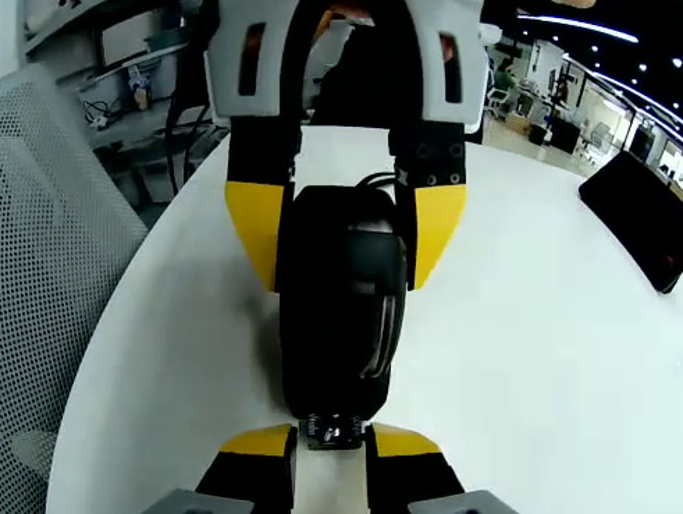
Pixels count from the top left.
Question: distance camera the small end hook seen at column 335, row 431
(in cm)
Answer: 10.8 cm

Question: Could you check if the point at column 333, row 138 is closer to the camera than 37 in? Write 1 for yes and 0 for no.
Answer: 1

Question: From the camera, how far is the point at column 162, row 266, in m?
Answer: 0.192 m

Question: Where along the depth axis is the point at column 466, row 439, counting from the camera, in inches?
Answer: 4.6 in

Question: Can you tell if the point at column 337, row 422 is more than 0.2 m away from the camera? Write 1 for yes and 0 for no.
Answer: 0

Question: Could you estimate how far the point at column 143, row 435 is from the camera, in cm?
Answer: 10.3 cm

